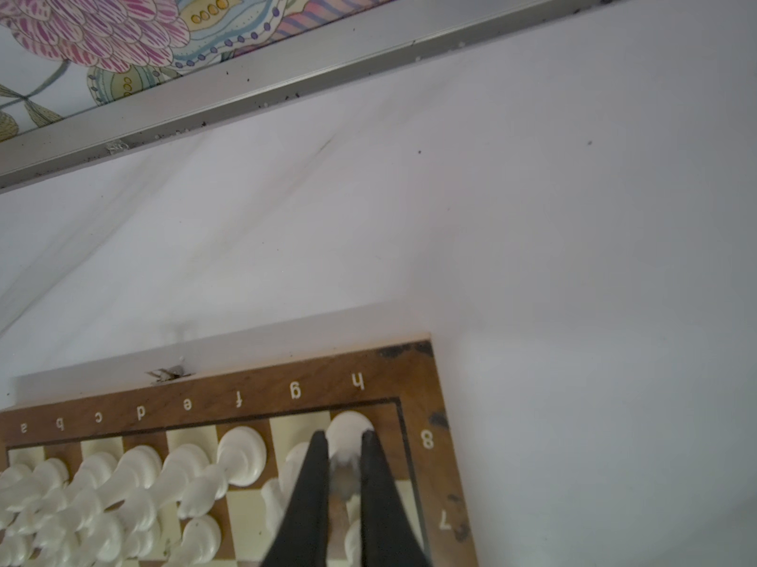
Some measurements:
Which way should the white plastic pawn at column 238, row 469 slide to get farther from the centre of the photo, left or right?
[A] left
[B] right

[A] left

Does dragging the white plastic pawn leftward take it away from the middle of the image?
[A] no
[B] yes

[B] yes

